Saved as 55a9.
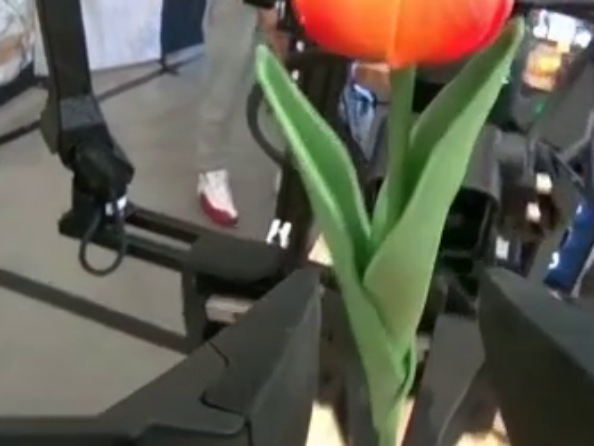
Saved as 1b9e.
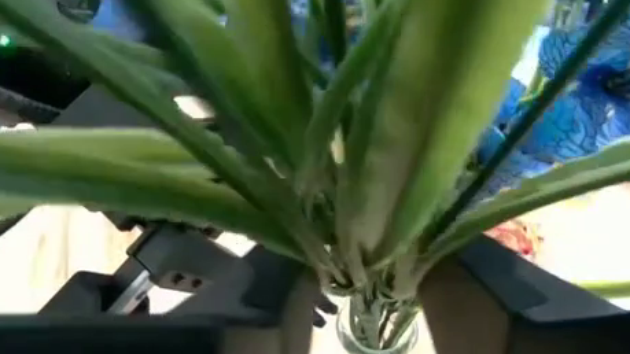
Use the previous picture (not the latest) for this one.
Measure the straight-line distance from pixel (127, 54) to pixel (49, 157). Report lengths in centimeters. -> 106.4 centimetres.
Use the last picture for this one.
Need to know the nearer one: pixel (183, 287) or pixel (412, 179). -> Pixel (412, 179).
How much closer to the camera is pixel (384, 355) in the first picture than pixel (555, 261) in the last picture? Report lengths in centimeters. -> 27.4 centimetres.
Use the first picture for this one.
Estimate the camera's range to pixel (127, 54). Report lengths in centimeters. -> 336.6 centimetres.
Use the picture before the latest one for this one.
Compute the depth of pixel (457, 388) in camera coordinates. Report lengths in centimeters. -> 19.8 centimetres.
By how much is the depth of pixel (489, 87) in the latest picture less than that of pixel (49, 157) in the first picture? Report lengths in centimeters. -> 249.4 centimetres.
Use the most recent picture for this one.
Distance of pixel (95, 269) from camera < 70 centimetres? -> Yep.
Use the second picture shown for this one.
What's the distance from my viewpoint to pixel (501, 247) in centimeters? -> 7.8 centimetres.
